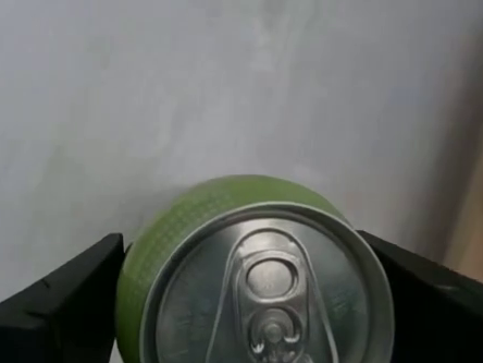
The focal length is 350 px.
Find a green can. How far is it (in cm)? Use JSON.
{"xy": [255, 312], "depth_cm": 7.2}
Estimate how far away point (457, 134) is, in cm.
26.4
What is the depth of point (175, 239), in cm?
7.4
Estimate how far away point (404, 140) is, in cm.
25.6
